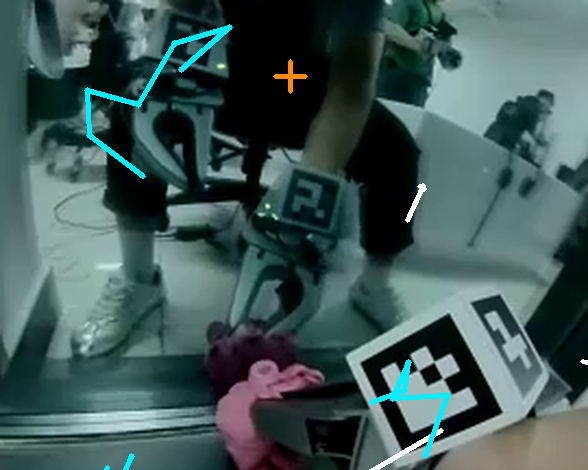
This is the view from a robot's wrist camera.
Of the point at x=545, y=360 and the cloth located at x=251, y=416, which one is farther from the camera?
The point at x=545, y=360
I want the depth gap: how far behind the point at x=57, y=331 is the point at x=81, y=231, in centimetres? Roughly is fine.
About 37 centimeters
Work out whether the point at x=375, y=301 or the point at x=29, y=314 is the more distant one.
The point at x=375, y=301
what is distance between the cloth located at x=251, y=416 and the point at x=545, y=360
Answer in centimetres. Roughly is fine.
About 61 centimeters
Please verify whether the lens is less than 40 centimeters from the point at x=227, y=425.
Yes
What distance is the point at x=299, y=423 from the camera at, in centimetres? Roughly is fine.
About 19 centimeters
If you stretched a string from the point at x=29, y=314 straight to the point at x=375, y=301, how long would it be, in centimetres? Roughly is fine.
About 71 centimeters
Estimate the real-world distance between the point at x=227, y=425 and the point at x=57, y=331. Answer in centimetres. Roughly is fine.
About 49 centimeters
